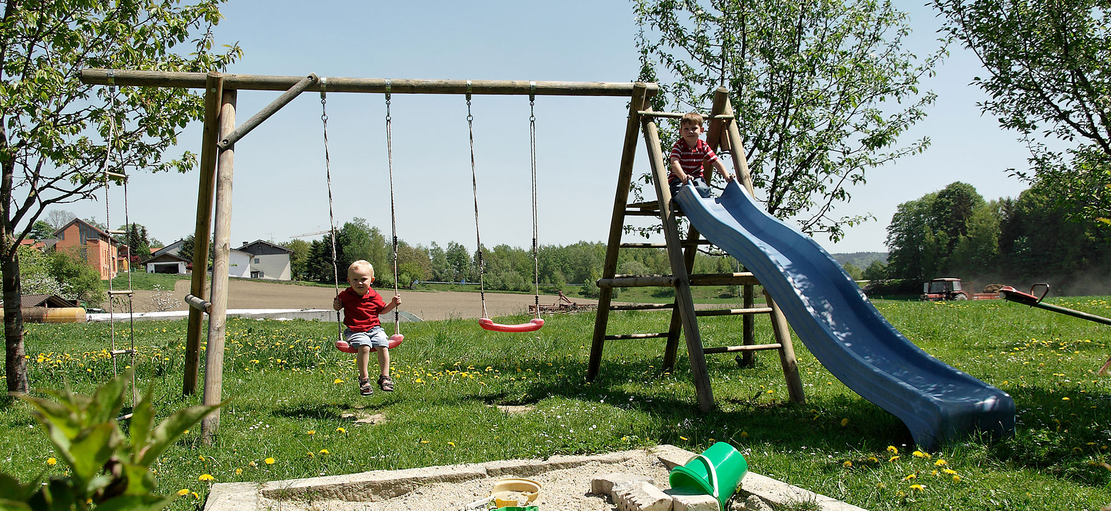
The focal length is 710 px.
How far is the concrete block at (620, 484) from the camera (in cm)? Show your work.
Edges: (591, 483), (653, 483)
Actual size ≈ 35.9 cm
Apparent size = 653 - 591 = 62 px
Depth = focal length · actual size / apparent size = 710 · 35.9 / 62 = 411.1 cm
